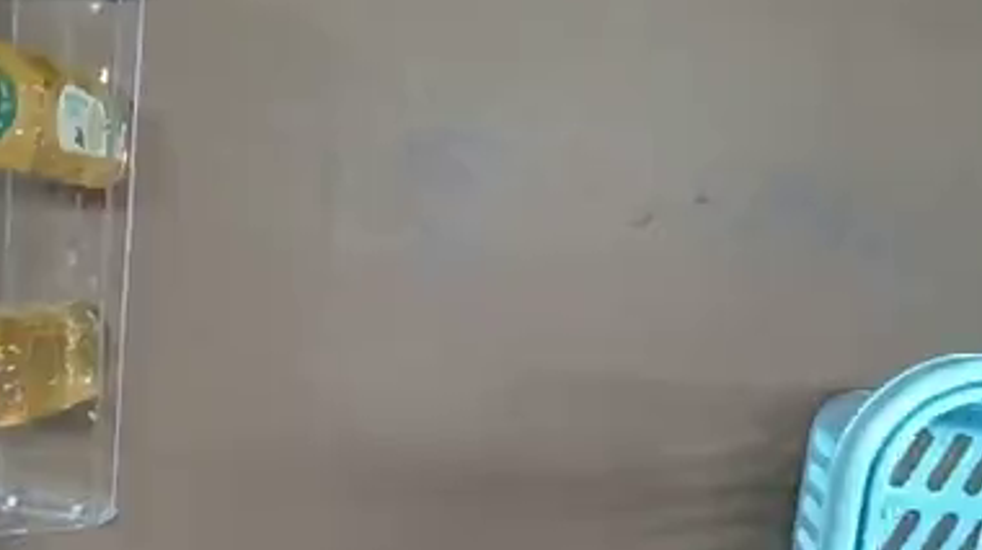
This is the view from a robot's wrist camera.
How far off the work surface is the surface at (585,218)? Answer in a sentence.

Measured up from the work surface, the surface at (585,218) is at 0.000 m.

